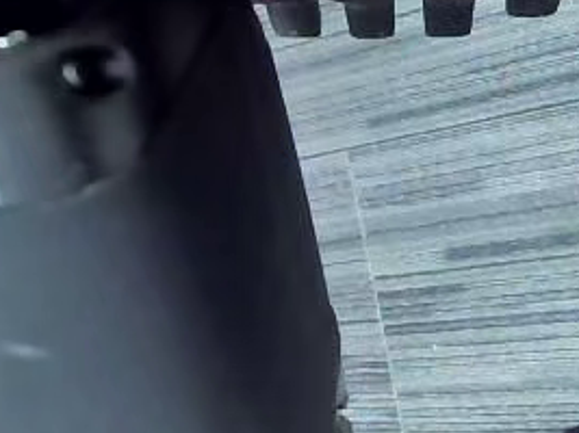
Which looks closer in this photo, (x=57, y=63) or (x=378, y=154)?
(x=57, y=63)

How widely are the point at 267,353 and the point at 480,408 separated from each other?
634mm

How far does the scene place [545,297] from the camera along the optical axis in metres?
0.60

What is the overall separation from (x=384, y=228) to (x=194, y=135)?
2.026ft

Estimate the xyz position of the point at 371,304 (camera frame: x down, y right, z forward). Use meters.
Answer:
(0.090, 0.086, 0.687)

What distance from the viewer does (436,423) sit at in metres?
0.67

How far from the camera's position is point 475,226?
0.62 meters

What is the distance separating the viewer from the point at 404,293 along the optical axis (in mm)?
667

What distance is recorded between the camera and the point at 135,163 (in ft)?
0.18

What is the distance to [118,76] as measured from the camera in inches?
2.06

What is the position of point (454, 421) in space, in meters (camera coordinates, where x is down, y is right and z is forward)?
(0.203, 0.165, 0.663)

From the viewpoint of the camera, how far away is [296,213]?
2.88 inches

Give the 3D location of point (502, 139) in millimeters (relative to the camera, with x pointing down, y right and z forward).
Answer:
(-72, 199, 592)

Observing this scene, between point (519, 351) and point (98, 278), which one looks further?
point (519, 351)

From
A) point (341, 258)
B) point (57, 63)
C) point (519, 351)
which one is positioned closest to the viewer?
point (57, 63)

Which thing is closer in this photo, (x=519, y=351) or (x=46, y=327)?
(x=46, y=327)

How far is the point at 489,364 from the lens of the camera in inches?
25.02

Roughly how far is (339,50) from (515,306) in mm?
307

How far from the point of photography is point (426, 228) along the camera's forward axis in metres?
0.64

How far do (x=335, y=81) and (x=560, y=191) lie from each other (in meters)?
0.25

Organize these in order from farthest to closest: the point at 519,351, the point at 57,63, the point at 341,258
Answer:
the point at 341,258, the point at 519,351, the point at 57,63

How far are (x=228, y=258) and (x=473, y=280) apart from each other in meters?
0.60

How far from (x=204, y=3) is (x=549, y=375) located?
2.059ft
